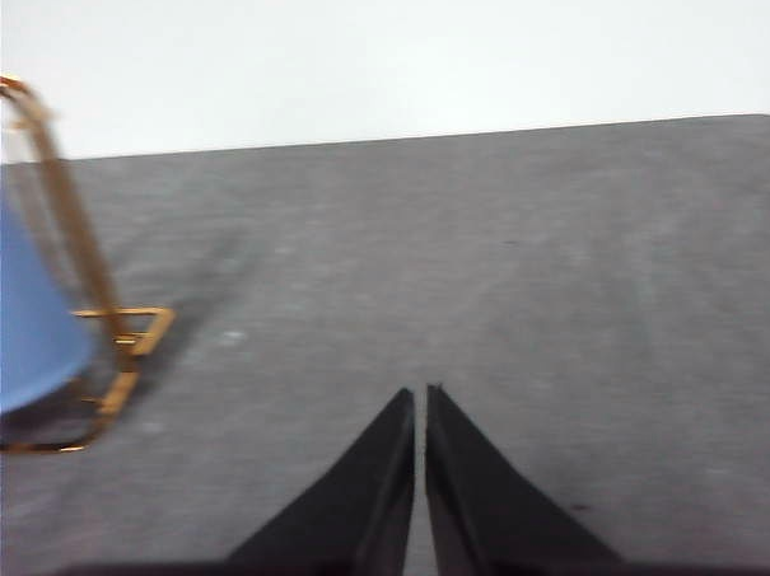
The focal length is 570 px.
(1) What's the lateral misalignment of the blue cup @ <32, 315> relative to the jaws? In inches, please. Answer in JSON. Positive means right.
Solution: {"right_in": -7.0}
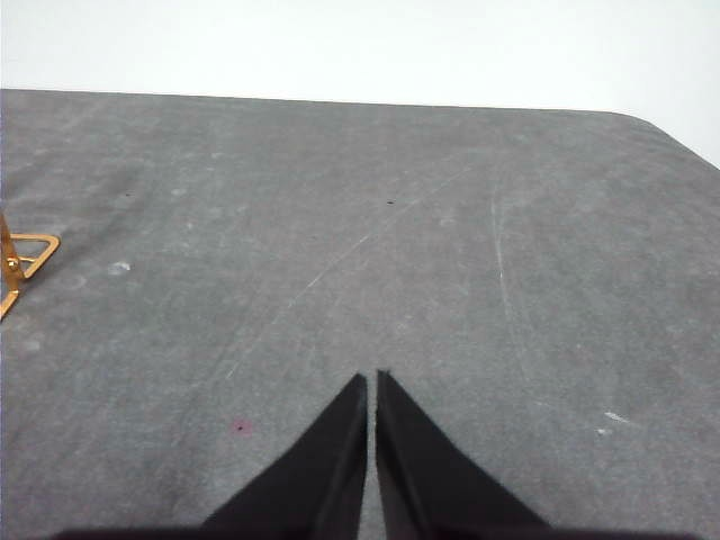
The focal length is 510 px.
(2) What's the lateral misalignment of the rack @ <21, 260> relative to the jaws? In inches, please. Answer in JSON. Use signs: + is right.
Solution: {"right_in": -9.6}
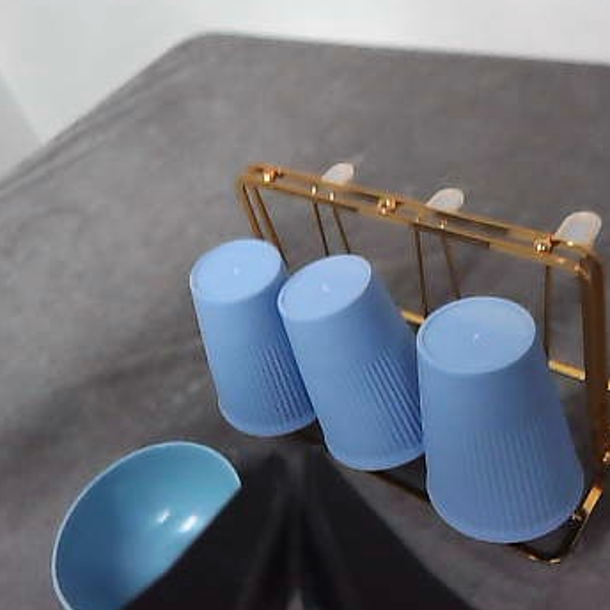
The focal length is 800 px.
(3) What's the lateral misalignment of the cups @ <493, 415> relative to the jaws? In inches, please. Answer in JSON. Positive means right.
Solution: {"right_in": 3.7}
